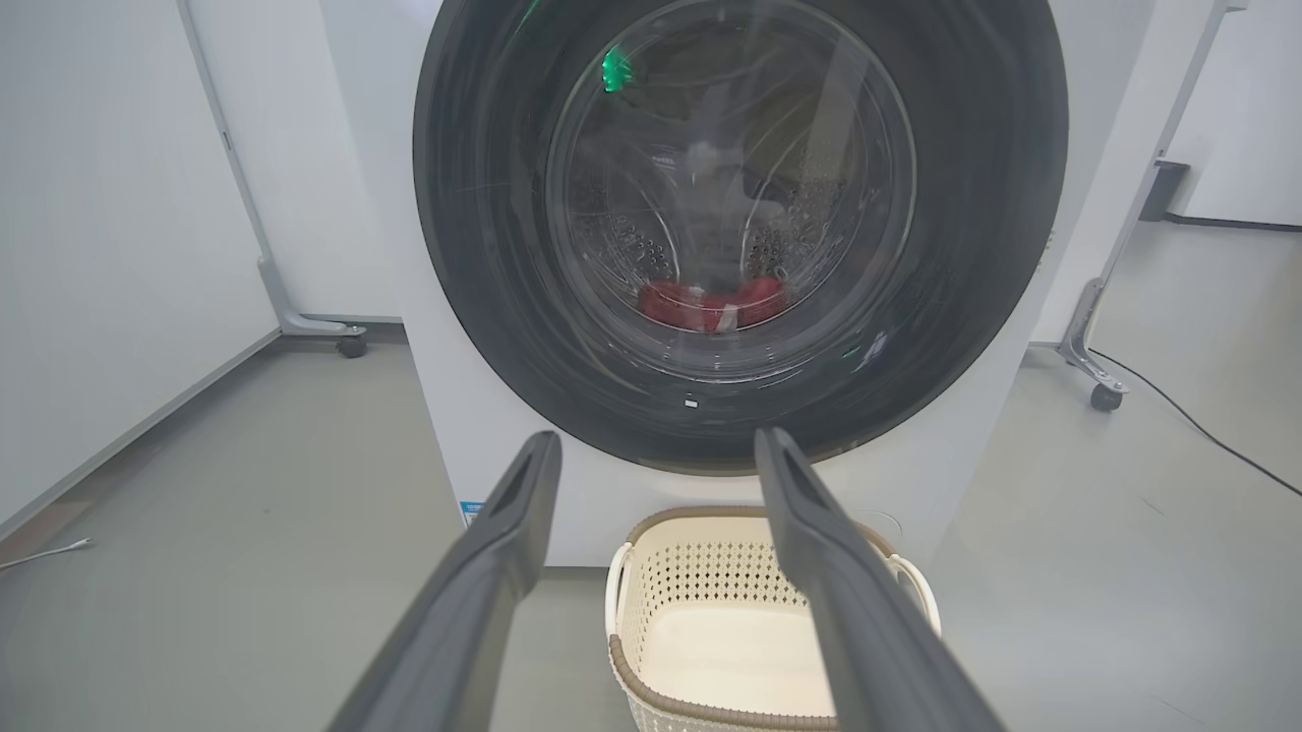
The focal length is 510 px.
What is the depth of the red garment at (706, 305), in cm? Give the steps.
Physical span ≈ 14.7 cm
Endpoints: (639, 308), (786, 303)
Span in pixels = √((786 − 639)² + (308 − 303)²) = 147 px
Depth = focal length × physical span / span in pixels = 510 × 14.7 / 147 = 51.0 cm
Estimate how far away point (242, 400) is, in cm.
91.3
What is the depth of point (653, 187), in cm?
44.9
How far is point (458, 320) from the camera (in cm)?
41.1
